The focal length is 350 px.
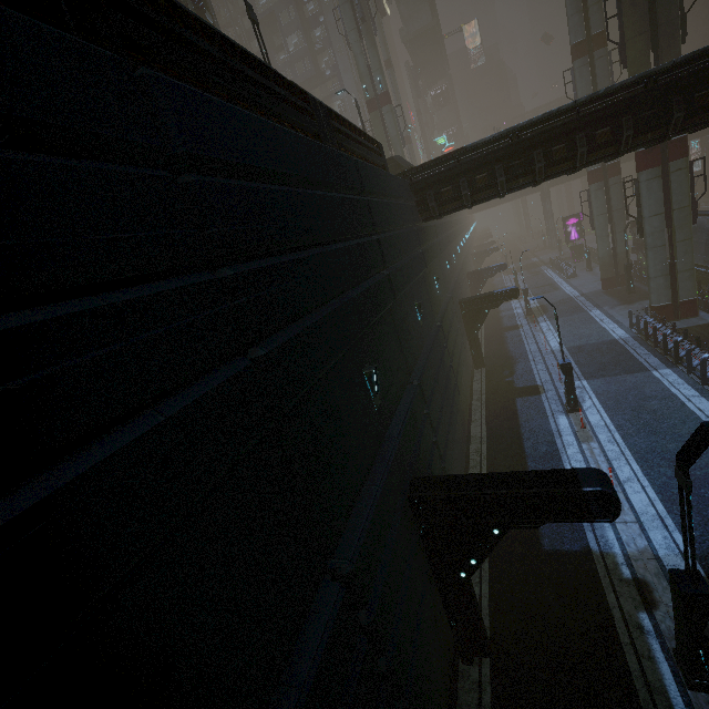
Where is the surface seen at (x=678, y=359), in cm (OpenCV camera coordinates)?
(1577, 24, 1725)

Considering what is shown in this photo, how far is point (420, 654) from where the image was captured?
20.8ft

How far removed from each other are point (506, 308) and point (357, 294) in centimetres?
3336

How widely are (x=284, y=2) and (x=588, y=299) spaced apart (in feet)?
176

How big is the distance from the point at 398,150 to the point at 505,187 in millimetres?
22674

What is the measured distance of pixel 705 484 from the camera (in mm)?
10875

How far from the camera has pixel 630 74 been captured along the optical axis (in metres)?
18.8

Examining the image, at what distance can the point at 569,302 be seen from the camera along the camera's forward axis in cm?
3152

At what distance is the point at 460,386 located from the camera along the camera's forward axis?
16828mm

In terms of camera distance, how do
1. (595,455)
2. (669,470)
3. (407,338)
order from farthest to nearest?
(595,455) → (669,470) → (407,338)

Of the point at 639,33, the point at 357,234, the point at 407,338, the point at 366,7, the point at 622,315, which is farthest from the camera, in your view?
the point at 366,7

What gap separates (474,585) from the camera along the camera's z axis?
33.4 feet

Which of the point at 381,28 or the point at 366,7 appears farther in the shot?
the point at 381,28

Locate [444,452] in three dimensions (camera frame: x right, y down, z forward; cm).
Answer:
(289, 314, 1134)

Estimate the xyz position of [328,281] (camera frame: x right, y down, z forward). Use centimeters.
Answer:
(-43, -119, 582)

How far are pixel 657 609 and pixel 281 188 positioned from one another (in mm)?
12018

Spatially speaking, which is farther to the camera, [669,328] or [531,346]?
[531,346]

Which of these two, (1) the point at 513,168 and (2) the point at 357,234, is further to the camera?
(1) the point at 513,168

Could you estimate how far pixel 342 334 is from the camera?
5.94 metres

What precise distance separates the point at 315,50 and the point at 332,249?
58781mm

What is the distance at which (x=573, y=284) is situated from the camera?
37000mm

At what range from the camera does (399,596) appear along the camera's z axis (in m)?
6.20

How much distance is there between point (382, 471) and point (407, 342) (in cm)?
469
